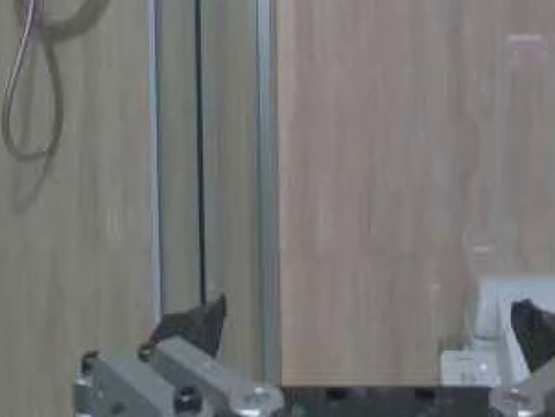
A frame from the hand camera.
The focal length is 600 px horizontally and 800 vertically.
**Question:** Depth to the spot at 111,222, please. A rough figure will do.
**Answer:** The photo places the spot at 111,222 at a depth of 123 centimeters.

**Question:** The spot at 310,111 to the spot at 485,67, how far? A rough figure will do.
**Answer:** The distance of the spot at 310,111 from the spot at 485,67 is about 33 centimeters.

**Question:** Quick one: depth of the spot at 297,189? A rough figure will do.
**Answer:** In this image, the depth of the spot at 297,189 is roughly 114 centimeters.

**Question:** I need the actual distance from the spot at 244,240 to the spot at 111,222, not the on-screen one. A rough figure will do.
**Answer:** The segment joining the spot at 244,240 and the spot at 111,222 has a length of 30 centimeters.

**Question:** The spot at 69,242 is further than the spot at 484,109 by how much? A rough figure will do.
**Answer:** How much farther the spot at 69,242 is than the spot at 484,109 from the camera: 17 centimeters.

